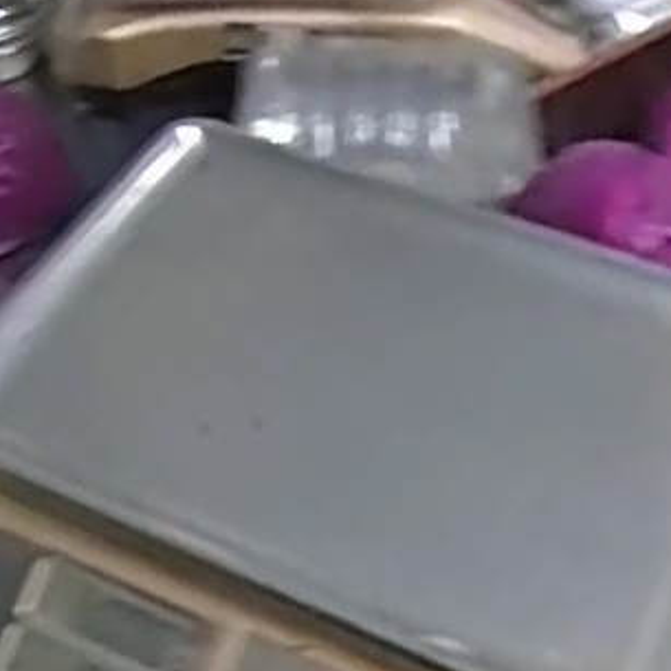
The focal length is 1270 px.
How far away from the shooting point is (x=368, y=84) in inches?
34.14

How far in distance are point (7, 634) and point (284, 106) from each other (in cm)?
43.1

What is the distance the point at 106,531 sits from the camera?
55.3 centimetres

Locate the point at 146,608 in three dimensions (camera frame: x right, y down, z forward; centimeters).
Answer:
(-8.1, 11.7, 54.0)

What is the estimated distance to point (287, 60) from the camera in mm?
828

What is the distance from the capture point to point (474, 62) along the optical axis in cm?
88.5

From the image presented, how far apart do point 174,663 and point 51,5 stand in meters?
0.52

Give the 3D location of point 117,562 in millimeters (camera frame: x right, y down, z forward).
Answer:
(-95, 98, 548)

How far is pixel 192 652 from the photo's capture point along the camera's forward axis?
1.730 feet

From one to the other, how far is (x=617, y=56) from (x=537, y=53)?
55 mm

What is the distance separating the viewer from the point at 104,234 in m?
0.62

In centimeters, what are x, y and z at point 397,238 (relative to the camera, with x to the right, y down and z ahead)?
(3.2, -5.1, 67.7)

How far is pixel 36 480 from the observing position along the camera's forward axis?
0.56 m

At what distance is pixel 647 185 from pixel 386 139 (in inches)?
8.63

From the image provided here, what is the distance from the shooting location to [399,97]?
0.88m

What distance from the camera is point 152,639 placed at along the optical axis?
0.53 meters

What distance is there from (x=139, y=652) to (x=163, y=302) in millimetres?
173

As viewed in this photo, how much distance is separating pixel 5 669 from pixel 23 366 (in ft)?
0.44
